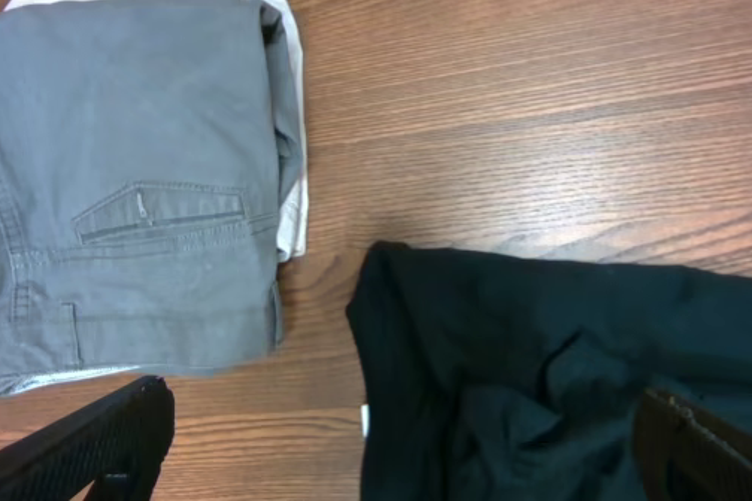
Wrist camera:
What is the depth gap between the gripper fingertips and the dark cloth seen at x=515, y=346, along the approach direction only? ~8.6 inches
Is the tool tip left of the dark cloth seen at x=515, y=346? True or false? true
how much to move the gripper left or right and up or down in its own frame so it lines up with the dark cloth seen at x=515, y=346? right: 3.2 inches; down: 6.5 inches
